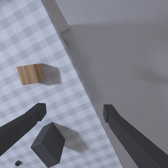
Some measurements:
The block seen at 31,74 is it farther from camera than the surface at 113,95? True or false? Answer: false
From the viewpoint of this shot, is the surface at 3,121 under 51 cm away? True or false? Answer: true
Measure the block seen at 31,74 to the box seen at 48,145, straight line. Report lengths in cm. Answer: 14.9
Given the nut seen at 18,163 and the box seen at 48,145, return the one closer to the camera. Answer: box
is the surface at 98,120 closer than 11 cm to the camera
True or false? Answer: false
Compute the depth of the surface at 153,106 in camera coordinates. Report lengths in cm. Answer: 97.3
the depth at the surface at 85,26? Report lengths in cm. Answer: 81.2
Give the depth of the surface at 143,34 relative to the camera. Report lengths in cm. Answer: 81.6
